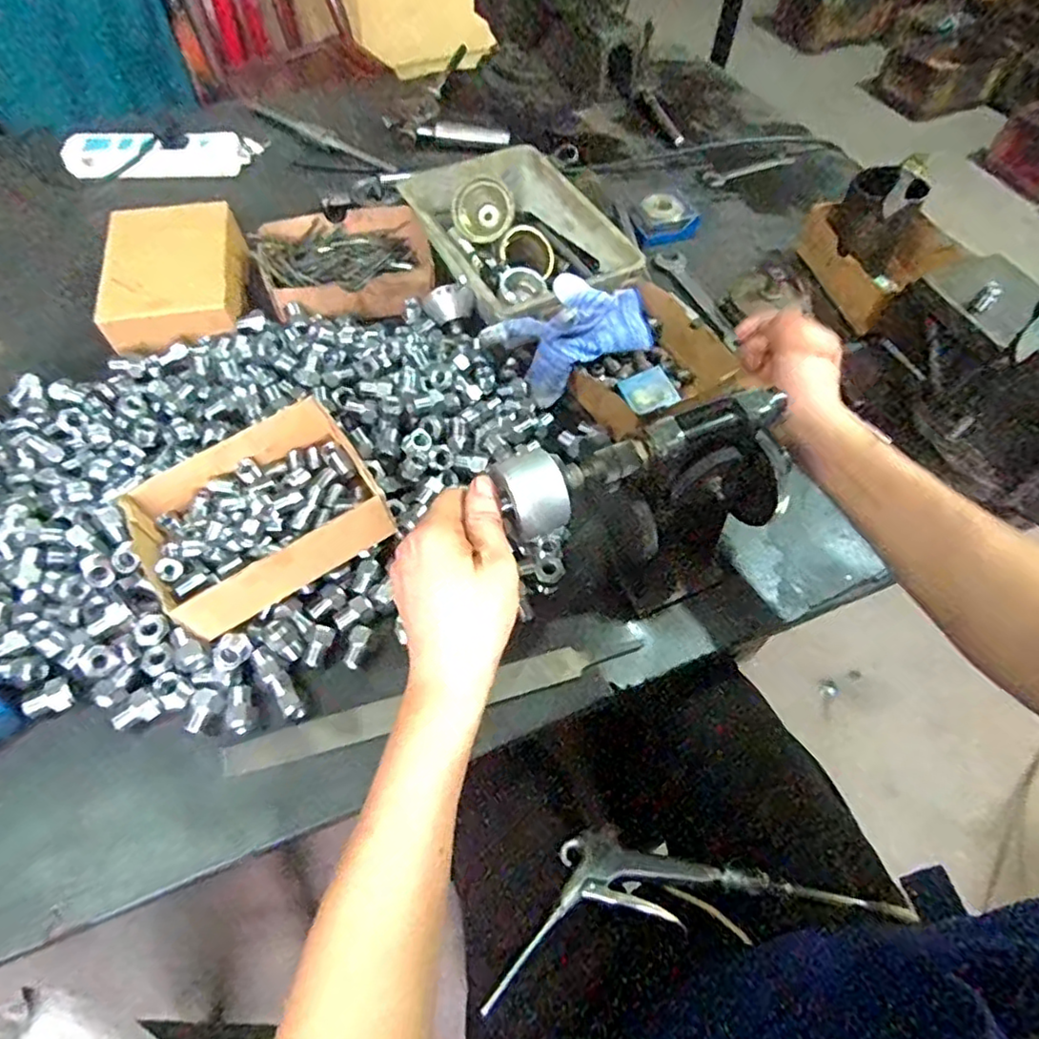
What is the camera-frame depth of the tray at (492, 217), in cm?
68.9
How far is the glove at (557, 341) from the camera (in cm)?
60.6
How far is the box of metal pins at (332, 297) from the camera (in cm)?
67.8
